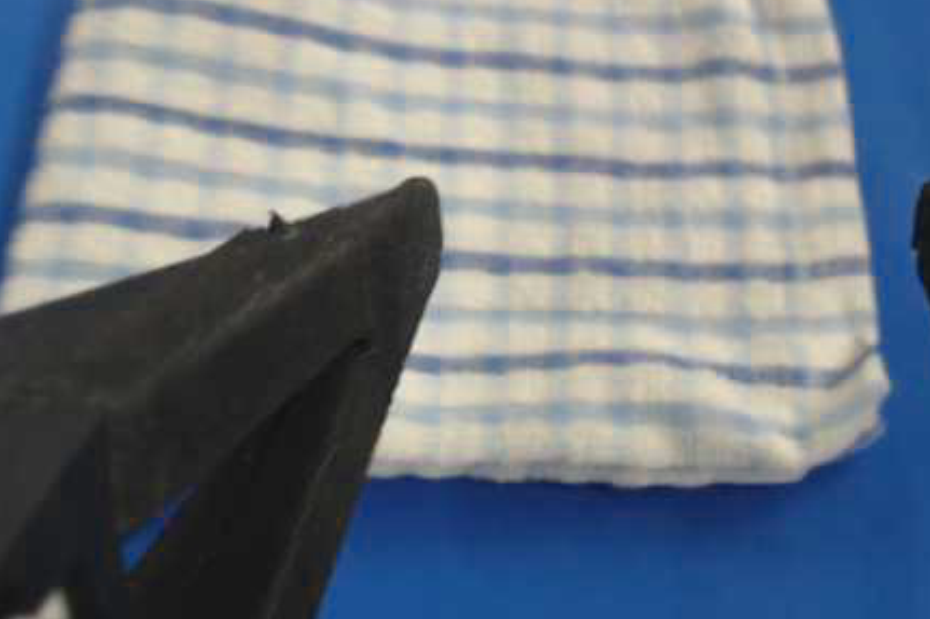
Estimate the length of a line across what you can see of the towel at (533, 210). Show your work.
Physical span ≈ 19.2 cm
Endpoints: (34, 158), (865, 246)
Span in pixels = √((865 − 34)² + (246 − 158)²) = 836 px
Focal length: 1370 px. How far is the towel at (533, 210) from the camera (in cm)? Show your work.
Depth = focal length × physical span ÷ span in pixels = 1370 × 19.2 ÷ 836 = 31.5 cm
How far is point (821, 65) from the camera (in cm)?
35.0
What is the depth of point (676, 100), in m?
0.34
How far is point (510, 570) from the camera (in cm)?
29.1
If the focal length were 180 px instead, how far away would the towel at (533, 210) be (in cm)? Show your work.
Depth = focal length × physical span ÷ span in pixels = 180 × 19.2 ÷ 836 = 4.1 cm
